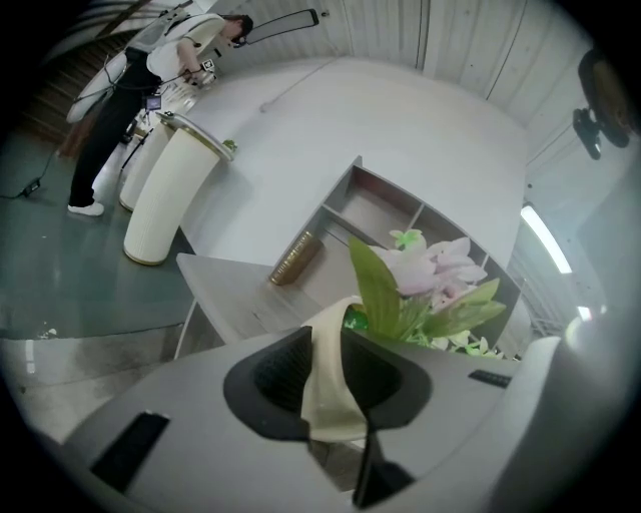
Question: Quick one: depth of the point at x=291, y=273, in inches? No need to be exact.
Answer: 22 inches

Question: The point at x=350, y=232 to the point at x=212, y=260, how far, in inches? No need to be exact.
Answer: 20 inches

Question: If I'm looking through this camera, how far away is the point at x=246, y=277, in inches? No need to be exact.
Answer: 17 inches

Question: the point at x=212, y=260 further from lens than the point at x=393, y=173
Answer: No

Question: What is the distance between the point at x=291, y=273 and the point at x=305, y=277, measured point to point, in inches? No need to be exact.
Answer: 4 inches

Question: Pick the nearer of the point at x=350, y=232 and the point at x=415, y=219.
Answer: The point at x=415, y=219

Question: Find the distance between the point at x=305, y=277 and the camera. In inches, please. No need to be exact.
Answer: 26 inches

